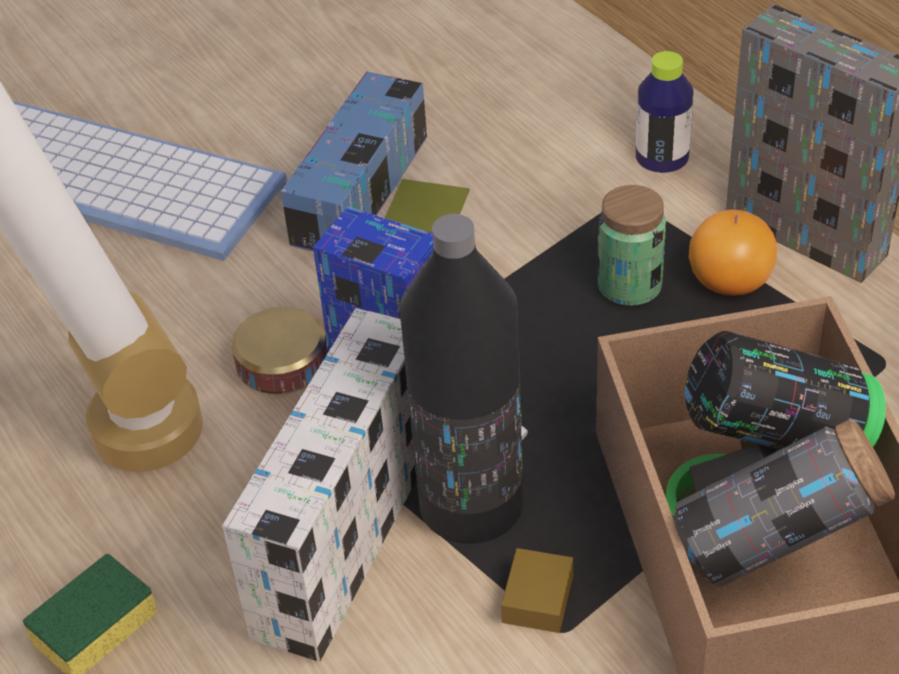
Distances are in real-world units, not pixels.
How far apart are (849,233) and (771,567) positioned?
0.360 m

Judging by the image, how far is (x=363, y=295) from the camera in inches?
54.82

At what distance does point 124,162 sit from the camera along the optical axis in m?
1.703

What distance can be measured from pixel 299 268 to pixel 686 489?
0.453 meters

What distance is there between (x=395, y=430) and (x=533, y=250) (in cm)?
34.6

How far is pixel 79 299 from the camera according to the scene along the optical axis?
1293 mm

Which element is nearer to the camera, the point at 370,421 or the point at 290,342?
the point at 370,421

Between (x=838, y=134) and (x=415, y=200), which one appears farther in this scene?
(x=415, y=200)

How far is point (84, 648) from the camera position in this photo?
1273 mm

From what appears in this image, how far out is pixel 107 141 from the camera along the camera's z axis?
1.733 m

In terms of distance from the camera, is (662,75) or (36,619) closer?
(36,619)

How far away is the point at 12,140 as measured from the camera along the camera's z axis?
117.3 cm

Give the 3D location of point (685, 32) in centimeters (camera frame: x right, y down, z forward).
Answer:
(43.4, -56.1, 303.3)

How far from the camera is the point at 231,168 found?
1.689 meters

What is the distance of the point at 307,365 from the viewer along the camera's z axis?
1471 mm

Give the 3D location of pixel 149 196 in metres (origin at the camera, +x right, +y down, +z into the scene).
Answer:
(-0.303, -0.142, 1.664)

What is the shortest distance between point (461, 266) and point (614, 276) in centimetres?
37.2
